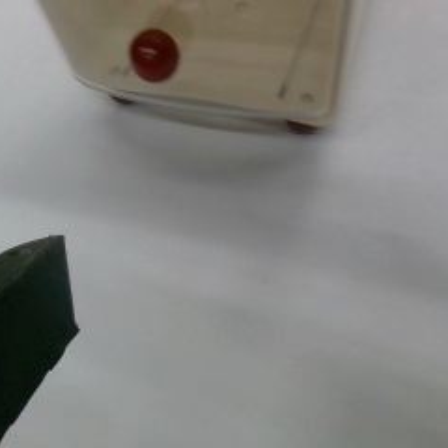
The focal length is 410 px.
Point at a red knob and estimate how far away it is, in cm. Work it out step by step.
Position in the image: (154, 55)
Edge pixels: (131, 55), (178, 55)
Size in the image = 178 - 131 = 47 px
Physical size ~ 2.0 cm
Distance = focal length * physical size / size in the image = 410 * 2.0 / 47 = 17.4 cm
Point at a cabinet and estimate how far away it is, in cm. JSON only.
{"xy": [232, 64], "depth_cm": 19.2}
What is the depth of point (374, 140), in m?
0.182
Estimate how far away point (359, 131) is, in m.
0.186
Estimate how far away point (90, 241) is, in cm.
16.9
